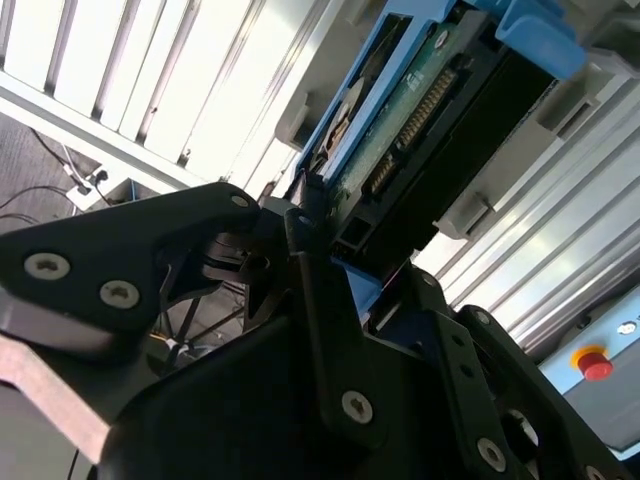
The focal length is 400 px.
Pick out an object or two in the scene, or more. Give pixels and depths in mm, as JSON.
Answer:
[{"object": "red button", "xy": [592, 361], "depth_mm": 408}]

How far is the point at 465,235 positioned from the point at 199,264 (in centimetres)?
30.3

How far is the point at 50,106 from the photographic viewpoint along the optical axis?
33.6cm

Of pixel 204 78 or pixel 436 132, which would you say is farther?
pixel 204 78

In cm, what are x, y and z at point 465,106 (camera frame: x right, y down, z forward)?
(3.6, -3.2, 9.5)

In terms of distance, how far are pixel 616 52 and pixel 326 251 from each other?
0.285m

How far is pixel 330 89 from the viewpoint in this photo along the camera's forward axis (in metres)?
0.315

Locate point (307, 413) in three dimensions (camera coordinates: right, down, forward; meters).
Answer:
(-0.002, 0.029, 0.065)

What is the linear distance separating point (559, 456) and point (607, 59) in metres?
0.294

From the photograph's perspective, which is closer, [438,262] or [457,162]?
[457,162]

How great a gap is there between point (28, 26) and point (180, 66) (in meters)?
0.117

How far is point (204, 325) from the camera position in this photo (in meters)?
1.586

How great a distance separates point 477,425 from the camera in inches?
2.89

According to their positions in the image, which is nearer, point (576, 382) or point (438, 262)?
point (438, 262)

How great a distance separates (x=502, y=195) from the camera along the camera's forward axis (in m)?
0.362

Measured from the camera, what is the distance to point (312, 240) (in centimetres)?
11.0

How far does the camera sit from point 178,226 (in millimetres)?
90

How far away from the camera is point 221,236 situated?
10.7 cm
